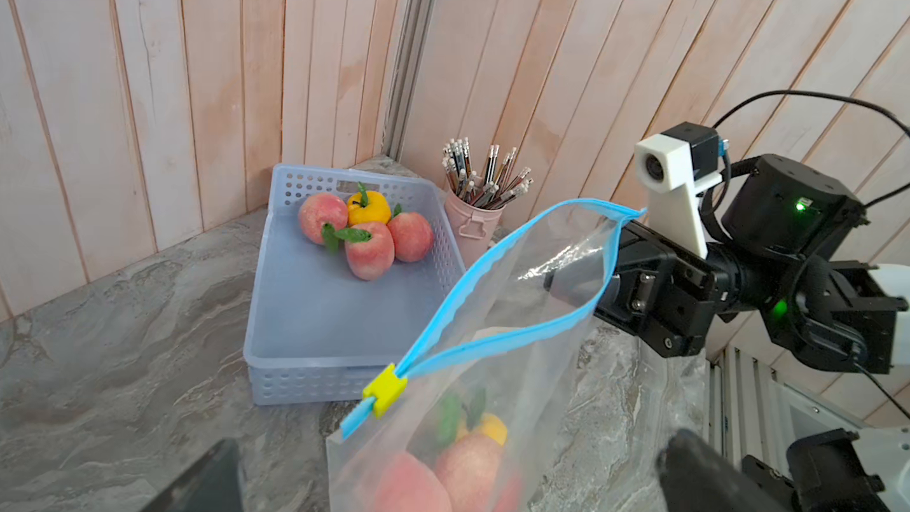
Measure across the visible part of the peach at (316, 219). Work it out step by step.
Real span ≈ 6.6 cm
Edge pixels: (302, 230), (342, 200)
Apparent span = √((342 − 302)² + (230 − 200)²) = 50 px
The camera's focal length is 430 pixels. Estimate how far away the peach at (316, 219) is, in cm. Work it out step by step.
Depth = focal length × real span / apparent span = 430 × 6.6 / 50 = 56.8 cm
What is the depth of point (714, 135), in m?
0.279
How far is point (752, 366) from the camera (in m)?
0.687
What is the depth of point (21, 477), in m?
0.343
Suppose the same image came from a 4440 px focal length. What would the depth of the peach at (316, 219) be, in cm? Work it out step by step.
Depth = focal length × real span / apparent span = 4440 × 6.6 / 50 = 586.1 cm
